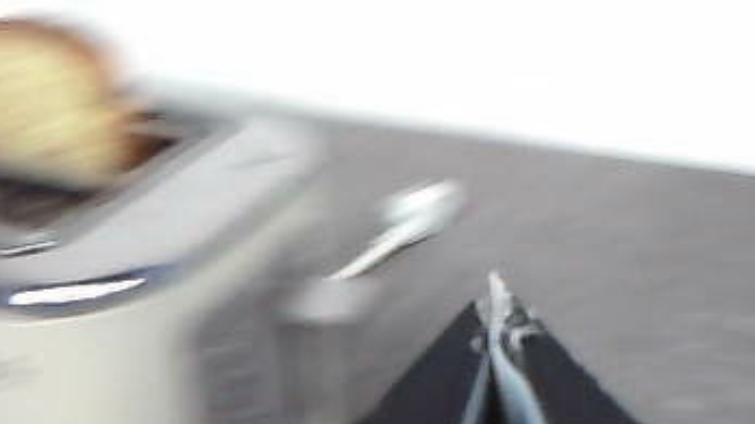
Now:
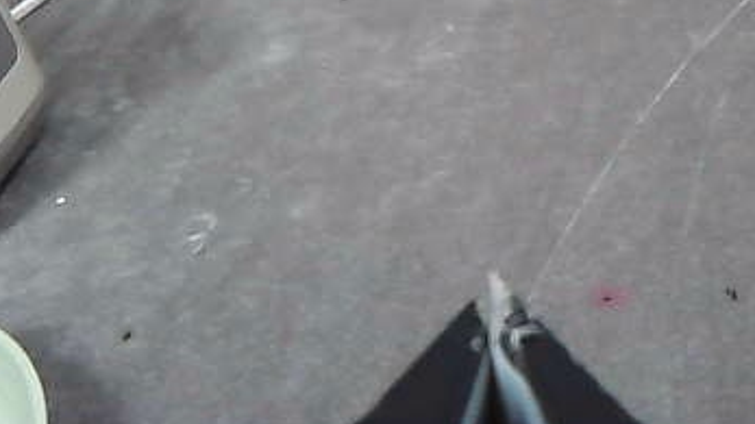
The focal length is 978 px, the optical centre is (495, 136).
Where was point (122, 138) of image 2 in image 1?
out of view
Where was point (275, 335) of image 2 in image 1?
out of view
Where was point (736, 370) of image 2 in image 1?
out of view
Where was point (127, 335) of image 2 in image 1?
out of view
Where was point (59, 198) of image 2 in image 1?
out of view
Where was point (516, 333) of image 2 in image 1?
on the gripper
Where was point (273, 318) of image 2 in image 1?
out of view
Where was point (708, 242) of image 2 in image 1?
out of view
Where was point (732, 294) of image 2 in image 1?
out of view
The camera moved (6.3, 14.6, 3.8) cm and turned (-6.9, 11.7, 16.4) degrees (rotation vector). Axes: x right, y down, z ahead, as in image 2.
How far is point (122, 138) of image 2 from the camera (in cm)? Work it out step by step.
Match in image 1: out of view, so can't triangulate
Estimated depth ≈ 44.0 cm
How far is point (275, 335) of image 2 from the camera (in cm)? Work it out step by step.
Match in image 1: out of view, so can't triangulate
Estimated depth ≈ 31.6 cm
